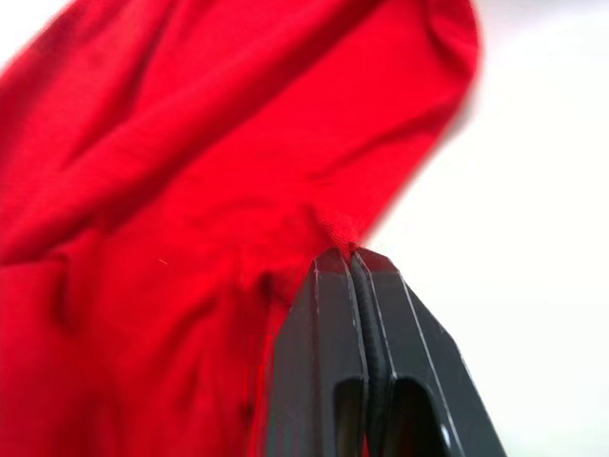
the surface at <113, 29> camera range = 0.146 m
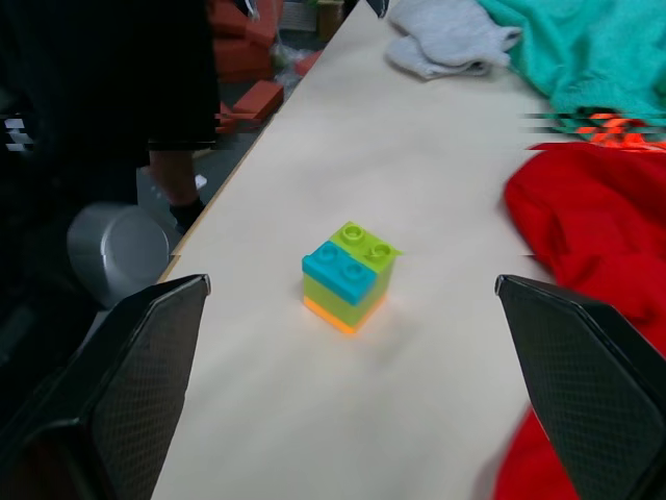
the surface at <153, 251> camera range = 0.372 m
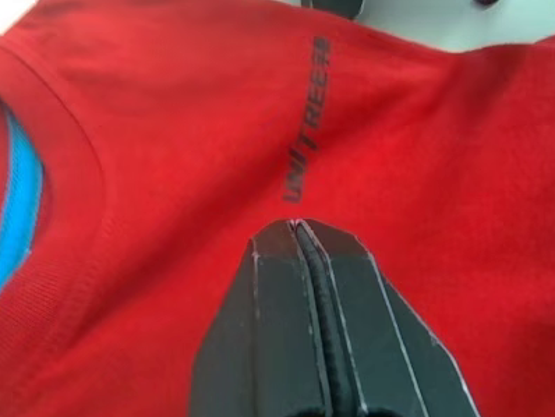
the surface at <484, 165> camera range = 0.157 m
